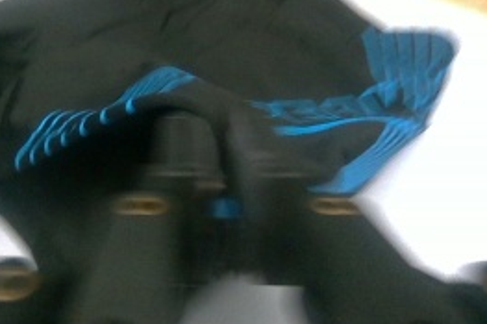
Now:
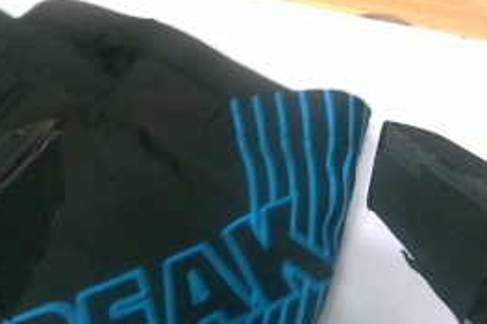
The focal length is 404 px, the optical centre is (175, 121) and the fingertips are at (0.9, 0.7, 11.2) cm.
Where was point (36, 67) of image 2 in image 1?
out of view
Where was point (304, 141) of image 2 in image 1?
[414, 60]
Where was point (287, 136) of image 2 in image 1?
[403, 56]
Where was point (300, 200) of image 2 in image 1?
[408, 89]
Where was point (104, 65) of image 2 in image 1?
out of view
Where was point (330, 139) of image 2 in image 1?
[431, 62]
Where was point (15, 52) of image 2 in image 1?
out of view
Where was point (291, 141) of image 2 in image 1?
[405, 59]
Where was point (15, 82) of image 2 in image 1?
out of view
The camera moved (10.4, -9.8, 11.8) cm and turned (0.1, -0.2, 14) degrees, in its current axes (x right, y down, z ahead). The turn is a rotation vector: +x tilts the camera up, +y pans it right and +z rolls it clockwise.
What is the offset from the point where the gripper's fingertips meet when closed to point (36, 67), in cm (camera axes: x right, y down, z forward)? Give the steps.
In image 1: out of view, so can't triangulate
Depth ≈ 26.8 cm
Right of the camera = (x - centre x) * depth / focal length = (36 - 175) * 26.8 / 404 = -9.2 cm
Down from the camera = (y - centre y) * depth / focal length = (67 - 121) * 26.8 / 404 = -3.6 cm
Offset = (right, down, depth) - fingertips = (-9.2, -3.6, 26.8) - (0.9, 0.7, 11.2) = (-10.1, -4.3, 15.6) cm
If I closed now, would that point be between the fingertips? no
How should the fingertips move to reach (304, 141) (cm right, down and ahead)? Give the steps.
In image 1: (414, 60)
Lens distortion: small
Without the rotation = (414, 60) rotated by (-0.1, 0.2, -14) degrees = (394, 4)
Parallax in y = 4 - 141 = -137 px
Pixels from centre = 4 - 121 = -117 px
Depth = (focal length * move down - pixels from centre * move ahead) / parallax = (404 * (-9.8) - (-117) * 11.8) / (-137) = (-3959.2 - (-1380.6)) / (-137) = -2578.6 / (-137) = 18.8 cm
Right of the camera = (x - centre x) * depth / focal length = (304 - 175) * 18.8 / 404 = 6.0 cm
Down from the camera = (y - centre y) * depth / focal length = (141 - 121) * 18.8 / 404 = 0.9 cm
Offset = (right, down, depth) - fingertips = (6.0, 0.9, 18.8) - (0.9, 0.7, 11.2) = (5.1, 0.2, 7.6) cm
If I closed now, would that point be between the fingertips? no
